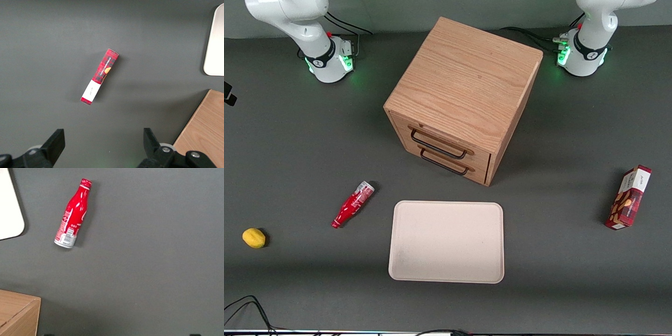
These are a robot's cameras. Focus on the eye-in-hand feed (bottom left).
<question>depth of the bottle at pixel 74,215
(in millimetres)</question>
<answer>Approx. 599 millimetres</answer>
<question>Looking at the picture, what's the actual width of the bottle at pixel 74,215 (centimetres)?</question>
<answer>Approx. 5.0 centimetres</answer>
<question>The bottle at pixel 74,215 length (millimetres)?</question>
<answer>Approx. 191 millimetres</answer>
